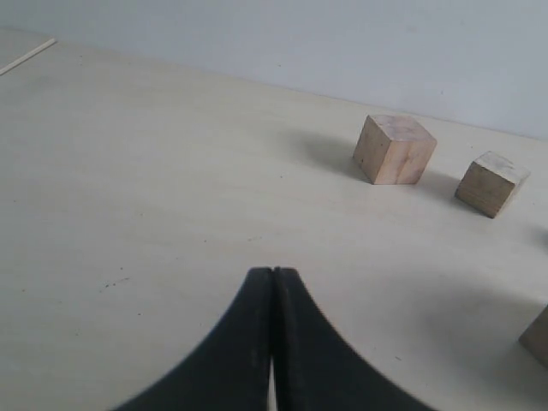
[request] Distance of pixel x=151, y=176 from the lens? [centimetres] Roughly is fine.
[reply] Maybe 43 cm.
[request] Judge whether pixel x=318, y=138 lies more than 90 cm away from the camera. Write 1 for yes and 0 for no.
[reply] 0
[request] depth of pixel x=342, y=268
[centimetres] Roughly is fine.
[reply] Pixel x=342, y=268 sits about 37 cm away.
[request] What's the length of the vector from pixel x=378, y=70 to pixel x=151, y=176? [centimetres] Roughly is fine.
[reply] My estimate is 39 cm.
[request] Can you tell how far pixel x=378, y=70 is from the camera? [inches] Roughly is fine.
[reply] Pixel x=378, y=70 sits about 25 in away.
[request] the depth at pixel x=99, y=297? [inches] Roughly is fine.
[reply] Estimated at 12 in.
